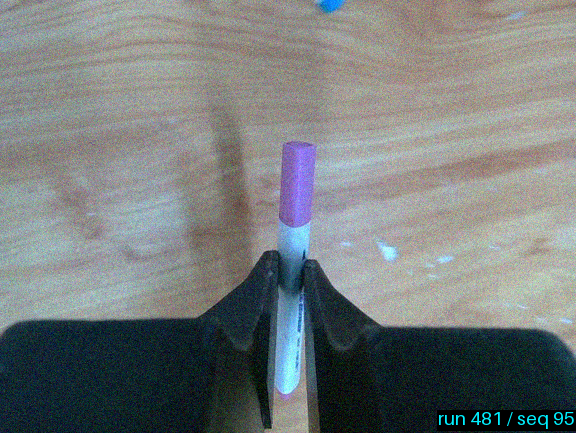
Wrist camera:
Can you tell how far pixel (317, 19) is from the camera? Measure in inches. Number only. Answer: 7.0
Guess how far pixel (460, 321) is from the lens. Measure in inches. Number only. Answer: 9.4
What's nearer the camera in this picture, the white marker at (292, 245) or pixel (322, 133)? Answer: white marker at (292, 245)
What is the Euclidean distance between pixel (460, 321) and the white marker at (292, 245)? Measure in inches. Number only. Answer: 6.5
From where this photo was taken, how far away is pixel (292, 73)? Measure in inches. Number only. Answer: 7.1
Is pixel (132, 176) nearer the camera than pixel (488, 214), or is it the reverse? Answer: pixel (132, 176)
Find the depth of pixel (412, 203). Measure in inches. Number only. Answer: 8.4
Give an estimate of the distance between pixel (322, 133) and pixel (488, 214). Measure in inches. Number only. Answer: 4.9
